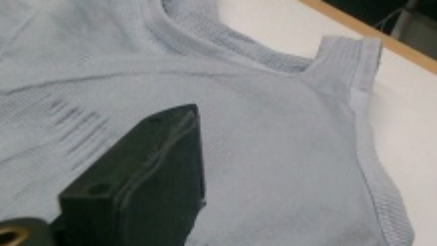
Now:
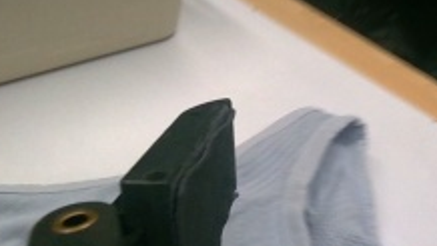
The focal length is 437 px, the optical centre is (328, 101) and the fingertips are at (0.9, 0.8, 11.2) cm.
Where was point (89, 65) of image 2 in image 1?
out of view
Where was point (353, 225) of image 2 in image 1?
[199, 12]
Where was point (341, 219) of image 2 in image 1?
[190, 7]
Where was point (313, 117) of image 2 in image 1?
out of view
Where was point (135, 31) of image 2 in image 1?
out of view
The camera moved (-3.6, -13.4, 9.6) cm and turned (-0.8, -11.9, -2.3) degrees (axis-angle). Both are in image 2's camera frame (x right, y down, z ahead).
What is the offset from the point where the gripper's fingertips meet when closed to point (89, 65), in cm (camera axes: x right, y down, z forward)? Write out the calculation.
Same point in image 1: out of view, so can't triangulate
Depth by eye: about 28.7 cm
Right of the camera: about -15.9 cm
Down from the camera: about -2.4 cm
From the fingertips = (right, down, depth) - fingertips = (-15.9, -2.4, 28.7) - (0.9, 0.8, 11.2) = (-16.8, -3.2, 17.5) cm
Between the fingers? no
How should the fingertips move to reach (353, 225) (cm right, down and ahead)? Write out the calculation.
Same point in image 1: (199, 12)
Lens distortion: small
Without the rotation = (199, 12) rotated by (0.8, 11.9, 2.3) degrees = (297, 6)
Parallax in y = 6 - 225 = -219 px
Pixels from centre = 6 - 101 = -95 px
Depth = (focal length * move down - pixels from centre * move ahead) / parallax = (437 * (-13.4) - (-95) * 9.6) / (-219) = (-5855.8 - (-912)) / (-219) = -4943.8 / (-219) = 22.6 cm
Right of the camera = (x - centre x) * depth / focal length = (353 - 328) * 22.6 / 437 = 1.3 cm
Down from the camera = (y - centre y) * depth / focal length = (225 - 101) * 22.6 / 437 = 6.4 cm
From the fingertips = (right, down, depth) - fingertips = (1.3, 6.4, 22.6) - (0.9, 0.8, 11.2) = (0.4, 5.6, 11.4) cm
Between the fingers? no
